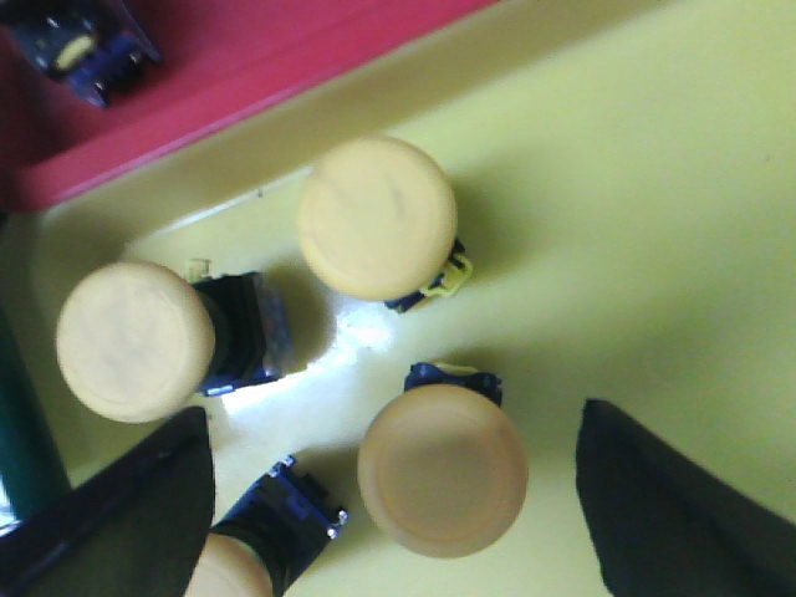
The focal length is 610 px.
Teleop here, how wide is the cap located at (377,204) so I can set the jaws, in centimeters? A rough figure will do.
About 4 cm, judging by the image.
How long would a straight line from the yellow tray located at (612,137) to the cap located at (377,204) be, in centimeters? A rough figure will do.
approx 11 cm
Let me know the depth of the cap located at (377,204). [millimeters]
The camera is 145 mm from the cap located at (377,204).
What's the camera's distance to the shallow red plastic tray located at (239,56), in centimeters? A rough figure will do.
Approximately 23 cm.
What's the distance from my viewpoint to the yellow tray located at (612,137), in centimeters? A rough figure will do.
About 21 cm from the camera.
